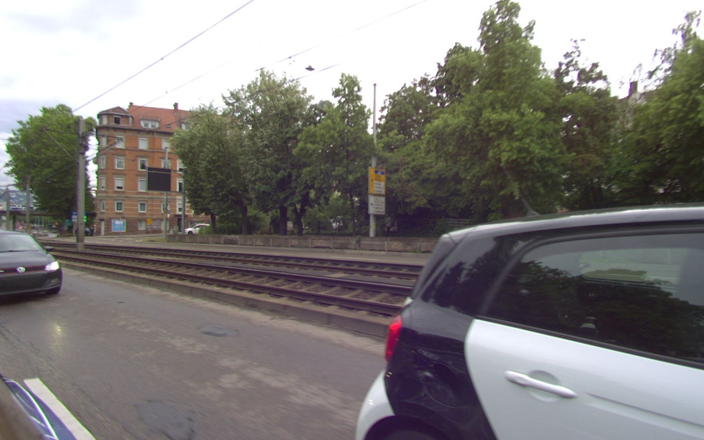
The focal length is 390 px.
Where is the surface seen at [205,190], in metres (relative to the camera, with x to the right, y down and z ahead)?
(-14.98, -2.97, 39.61)

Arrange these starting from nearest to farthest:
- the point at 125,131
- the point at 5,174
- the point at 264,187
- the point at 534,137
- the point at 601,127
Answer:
the point at 534,137
the point at 601,127
the point at 264,187
the point at 125,131
the point at 5,174

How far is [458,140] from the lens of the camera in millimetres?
21716

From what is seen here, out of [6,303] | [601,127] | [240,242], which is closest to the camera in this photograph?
[6,303]

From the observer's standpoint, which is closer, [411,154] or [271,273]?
[271,273]

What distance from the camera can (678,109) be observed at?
49.2 feet

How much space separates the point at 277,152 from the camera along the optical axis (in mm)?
29549

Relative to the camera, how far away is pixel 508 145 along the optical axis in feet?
56.8

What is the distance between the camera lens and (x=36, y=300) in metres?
7.65

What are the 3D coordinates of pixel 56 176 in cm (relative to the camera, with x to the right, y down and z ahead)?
(-5080, -736, 6674)

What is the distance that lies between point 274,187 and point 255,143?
7170 millimetres

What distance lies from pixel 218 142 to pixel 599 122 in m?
29.5

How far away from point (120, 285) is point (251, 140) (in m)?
27.9

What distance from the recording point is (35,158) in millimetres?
66667

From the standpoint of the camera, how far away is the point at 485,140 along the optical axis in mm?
23746

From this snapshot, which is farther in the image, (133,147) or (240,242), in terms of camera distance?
(133,147)

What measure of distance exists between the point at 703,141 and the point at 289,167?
76.0 feet

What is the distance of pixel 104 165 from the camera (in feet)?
205

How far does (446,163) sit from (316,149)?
893cm

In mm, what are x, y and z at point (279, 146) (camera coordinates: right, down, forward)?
(-5482, -5437, 29507)

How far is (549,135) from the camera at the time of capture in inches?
759

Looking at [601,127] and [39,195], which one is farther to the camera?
[39,195]

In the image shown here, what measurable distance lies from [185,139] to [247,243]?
42.5 ft
